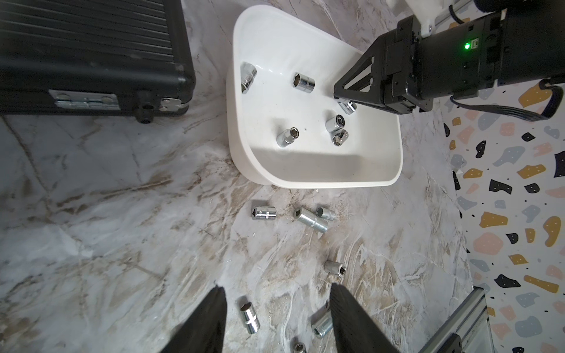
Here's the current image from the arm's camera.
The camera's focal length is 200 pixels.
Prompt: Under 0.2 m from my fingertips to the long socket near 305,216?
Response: Yes.

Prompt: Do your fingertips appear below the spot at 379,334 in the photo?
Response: No.

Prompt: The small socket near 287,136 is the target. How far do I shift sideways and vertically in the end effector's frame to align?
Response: The in-plane displacement from the gripper axis to the small socket near 287,136 amounts to 0.009 m to the right and 0.029 m up.

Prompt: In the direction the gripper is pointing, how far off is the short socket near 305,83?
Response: The along-axis distance from the fingertips to the short socket near 305,83 works out to 0.234 m.

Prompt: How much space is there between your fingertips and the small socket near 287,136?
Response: Right now, the small socket near 287,136 is 0.172 m from the gripper tips.

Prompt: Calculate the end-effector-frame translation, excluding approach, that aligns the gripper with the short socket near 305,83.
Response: In the wrist camera view, aligning the jaws with the short socket near 305,83 takes a move of 0.035 m to the right and 0.079 m up.

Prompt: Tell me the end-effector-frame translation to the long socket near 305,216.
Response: In the gripper frame, the offset from the fingertips to the long socket near 305,216 is 0.032 m to the right, 0.057 m down and 0.140 m forward.

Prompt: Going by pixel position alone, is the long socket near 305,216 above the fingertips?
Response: Yes.

